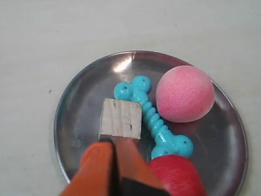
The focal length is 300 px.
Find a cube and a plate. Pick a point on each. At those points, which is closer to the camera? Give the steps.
Cube: at (119, 119), depth ≈ 37.1 cm
Plate: at (78, 110), depth ≈ 42.0 cm
Depths: 37.1 < 42.0
Closer: cube
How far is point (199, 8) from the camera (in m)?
0.594
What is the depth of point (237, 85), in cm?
49.1
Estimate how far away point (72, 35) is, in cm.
50.4
